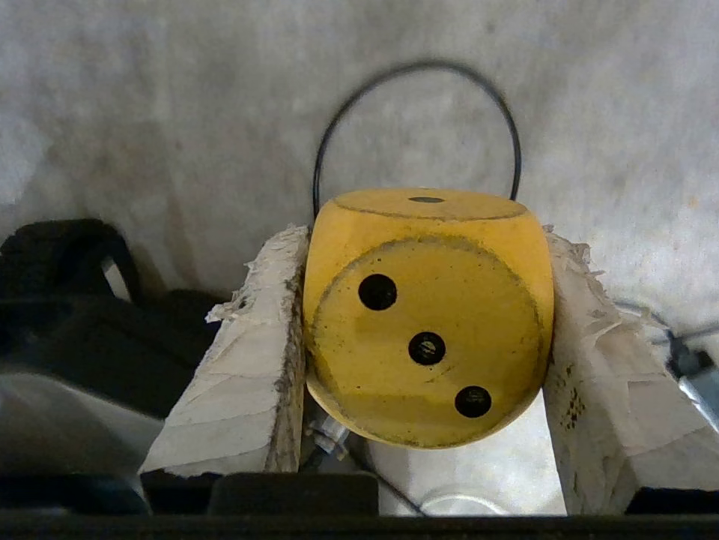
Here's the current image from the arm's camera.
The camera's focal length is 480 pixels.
Point (336, 91) has a depth from the camera of 0.426 meters.
The z-distance from the camera to point (27, 490) is 0.342 meters.
As for point (505, 42) and point (699, 367), the farther away is point (699, 367).
Looking at point (105, 397) and point (712, 46), the one further back is point (712, 46).
The depth at point (219, 169) is 0.472 meters.
